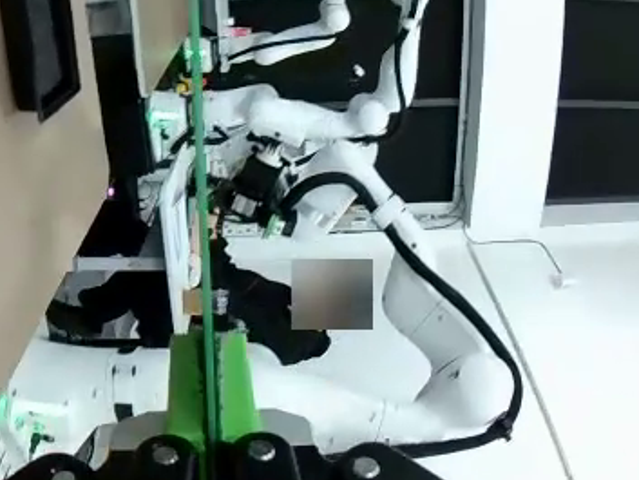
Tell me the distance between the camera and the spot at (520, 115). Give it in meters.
about 4.82 metres
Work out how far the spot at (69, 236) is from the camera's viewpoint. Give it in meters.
about 0.76 metres
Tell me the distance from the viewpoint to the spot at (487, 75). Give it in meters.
about 4.64 metres
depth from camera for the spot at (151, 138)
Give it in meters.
about 1.89 metres
